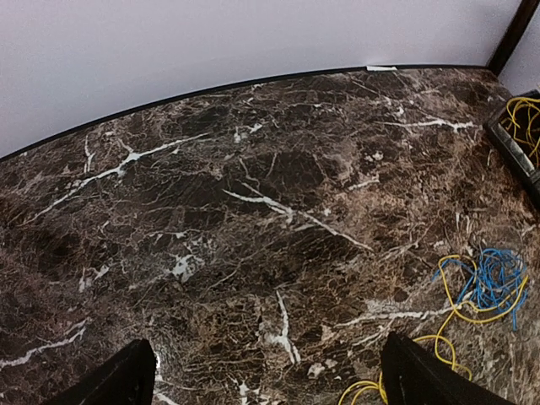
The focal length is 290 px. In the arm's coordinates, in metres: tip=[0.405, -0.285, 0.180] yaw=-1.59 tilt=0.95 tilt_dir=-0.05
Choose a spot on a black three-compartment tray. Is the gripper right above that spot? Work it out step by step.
Black three-compartment tray: at (510, 153)
Spot straight below the gripper: (262, 357)
Offset right in the image ~ 0.371 m
Offset up in the image ~ 0.219 m
Image right, in the arm's axes = (cos(yaw), sin(yaw)) = (cos(-1.59), sin(-1.59)) = (-0.019, -1.000)
Image up, in the arm's axes = (-sin(yaw), cos(yaw)) = (1.000, -0.019)
Move = offset right * image right + offset up * image up = 0.371 * (-0.019, -1.000) + 0.219 * (1.000, -0.019) = (0.212, -0.375) m
Target = tip + move = (0.405, -0.285) + (0.212, -0.375) = (0.617, -0.660) m
Length of the move = sqrt(0.212**2 + (-0.375)**2) = 0.431 m
Lined up (within 0.02 m)? 0.431 >= 0.02, so no
